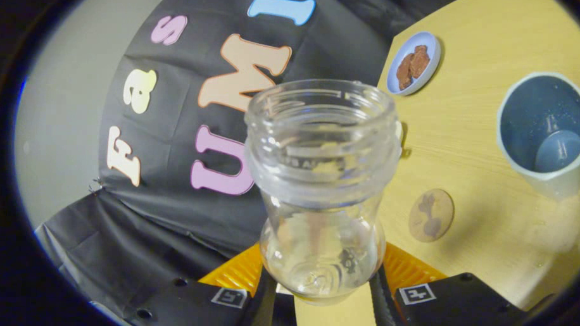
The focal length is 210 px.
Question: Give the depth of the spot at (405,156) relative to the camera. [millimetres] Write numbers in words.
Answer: three hundred thirty-seven millimetres

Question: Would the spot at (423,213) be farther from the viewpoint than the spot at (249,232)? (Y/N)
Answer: N

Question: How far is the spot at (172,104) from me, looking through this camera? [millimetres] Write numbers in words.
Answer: seven hundred fifty-nine millimetres

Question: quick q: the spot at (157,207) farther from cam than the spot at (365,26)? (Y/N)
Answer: Y

